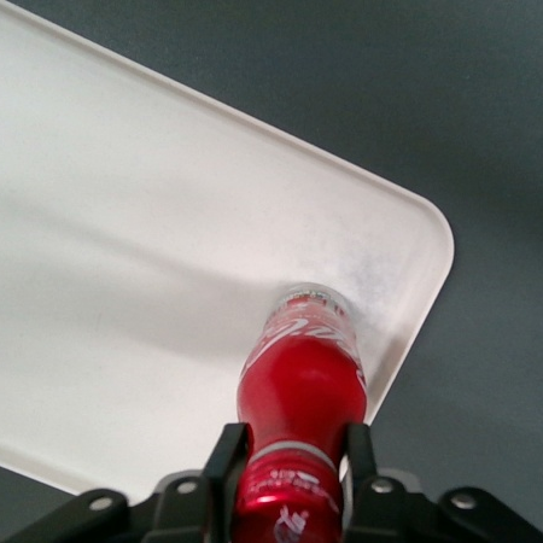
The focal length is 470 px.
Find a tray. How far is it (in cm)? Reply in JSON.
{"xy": [124, 223], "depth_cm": 27.1}
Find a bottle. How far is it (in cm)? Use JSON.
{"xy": [302, 385], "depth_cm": 14.1}
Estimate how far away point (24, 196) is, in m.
0.266
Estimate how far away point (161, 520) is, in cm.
9.5
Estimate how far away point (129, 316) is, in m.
0.282
